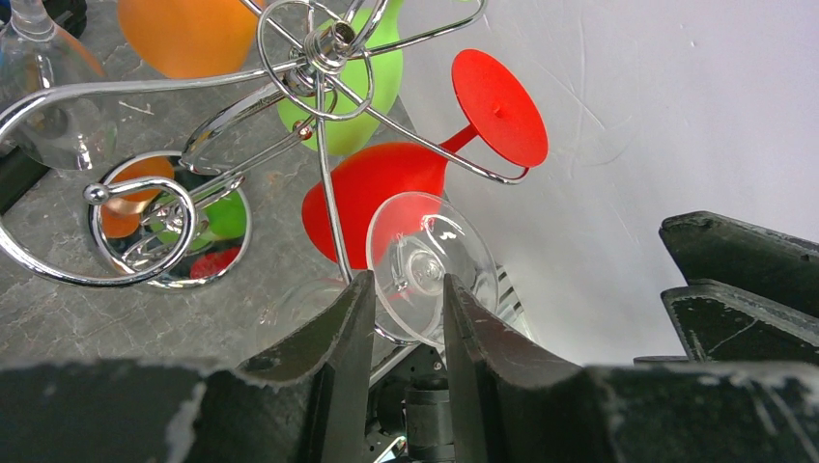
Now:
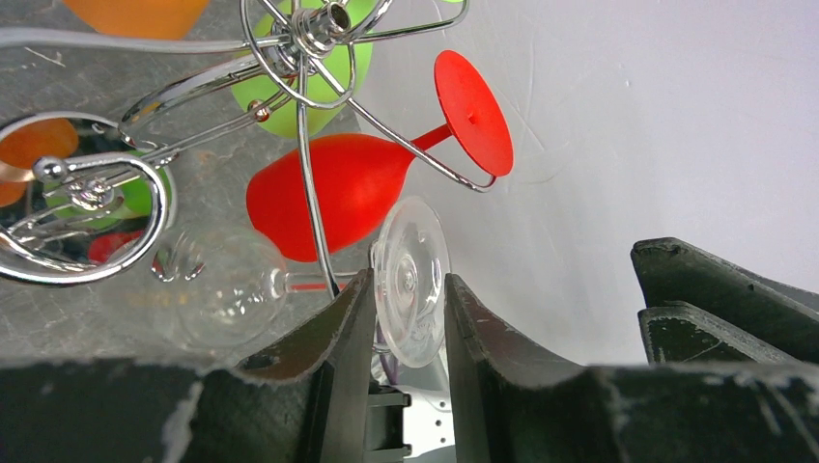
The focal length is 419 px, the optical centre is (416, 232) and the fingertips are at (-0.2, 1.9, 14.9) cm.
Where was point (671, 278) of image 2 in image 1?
[708, 254]
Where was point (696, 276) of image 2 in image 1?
[737, 250]
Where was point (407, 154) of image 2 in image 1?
[442, 156]
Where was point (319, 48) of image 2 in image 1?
[332, 65]
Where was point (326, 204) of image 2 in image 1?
[367, 212]
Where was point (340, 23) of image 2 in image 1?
[346, 39]
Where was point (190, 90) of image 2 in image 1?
[234, 116]
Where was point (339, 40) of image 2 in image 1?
[344, 55]
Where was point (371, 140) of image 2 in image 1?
[407, 146]
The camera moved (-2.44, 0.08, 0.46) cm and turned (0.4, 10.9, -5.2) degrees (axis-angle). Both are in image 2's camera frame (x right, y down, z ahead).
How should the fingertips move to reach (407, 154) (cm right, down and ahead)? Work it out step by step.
Match in image 1: (442, 156)
Lens distortion: small
With the camera's turn undone = (442, 156) rotated by (-0.4, -10.9, 5.2) degrees = (369, 158)
Shift in x = 369 - 407 = -38 px
Pixels from centre = 369 - 416 = -47 px
Depth = (focal length * move right - pixels from centre * move ahead) / shift = (419 * (-2.44) - (-47) * 0.46) / (-38) = (-1022.36 - (-21.62)) / (-38) = -1000.74 / (-38) = 26.3 cm
Right of the camera = (x - centre x) * depth / focal length = (407 - 416) * 26.3 / 419 = -0.6 cm
Down from the camera = (y - centre y) * depth / focal length = (154 - 232) * 26.3 / 419 = -4.9 cm
From the fingertips = (right, down, depth) - fingertips = (-0.6, -4.9, 26.3) - (-0.2, 1.9, 14.9) = (-0.4, -6.8, 11.4) cm
If I closed now, would that point be between the fingertips? no
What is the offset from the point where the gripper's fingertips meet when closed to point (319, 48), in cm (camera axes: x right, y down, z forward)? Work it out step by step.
Match in image 1: (332, 65)
Lens distortion: small
With the camera's turn undone = (332, 65) rotated by (-0.4, -10.9, 5.2) degrees = (262, 48)
Shift in x = 262 - 319 = -57 px
Pixels from centre = 262 - 416 = -154 px
Depth = (focal length * move right - pixels from centre * move ahead) / shift = (419 * (-2.44) - (-154) * 0.46) / (-57) = (-1022.36 - (-70.84)) / (-57) = -951.52 / (-57) = 16.7 cm
Right of the camera = (x - centre x) * depth / focal length = (319 - 416) * 16.7 / 419 = -3.9 cm
Down from the camera = (y - centre y) * depth / focal length = (48 - 232) * 16.7 / 419 = -7.3 cm
From the fingertips = (right, down, depth) - fingertips = (-3.9, -7.3, 16.7) - (-0.2, 1.9, 14.9) = (-3.7, -9.2, 1.8) cm
If I closed now, would that point be between the fingertips? no
